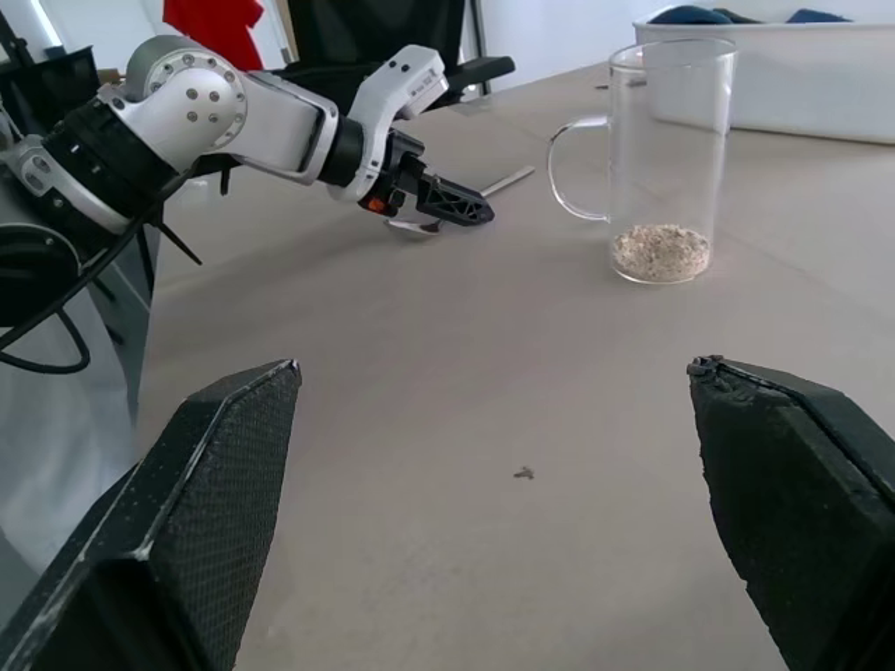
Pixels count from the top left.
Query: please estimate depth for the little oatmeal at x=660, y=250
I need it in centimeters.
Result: 30.3 cm
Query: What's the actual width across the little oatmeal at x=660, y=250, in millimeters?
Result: 33 mm
